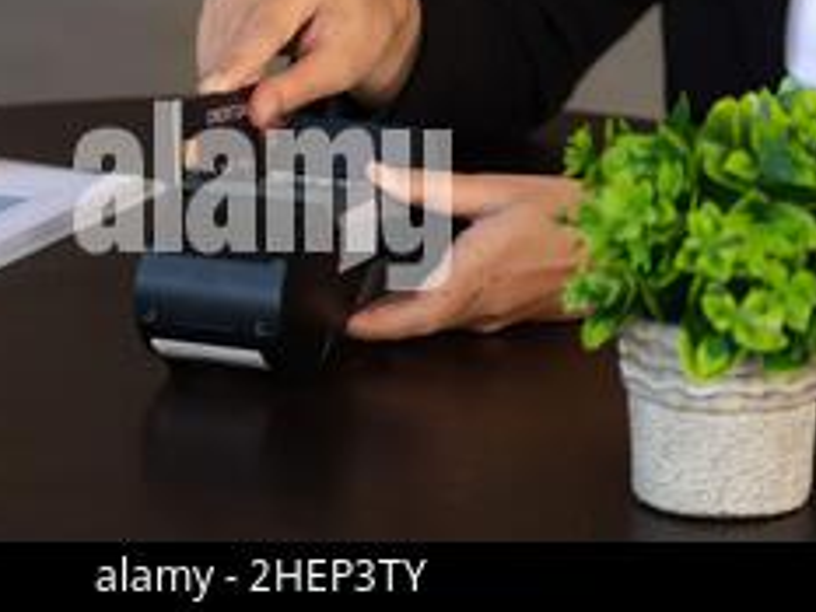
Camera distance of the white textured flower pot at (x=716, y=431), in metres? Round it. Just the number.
1.4
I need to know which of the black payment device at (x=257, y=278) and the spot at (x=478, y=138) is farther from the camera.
spot at (x=478, y=138)
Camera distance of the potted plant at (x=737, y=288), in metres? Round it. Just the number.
1.4
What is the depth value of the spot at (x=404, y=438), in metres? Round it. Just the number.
1.5
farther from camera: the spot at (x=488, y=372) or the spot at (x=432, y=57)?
spot at (x=432, y=57)
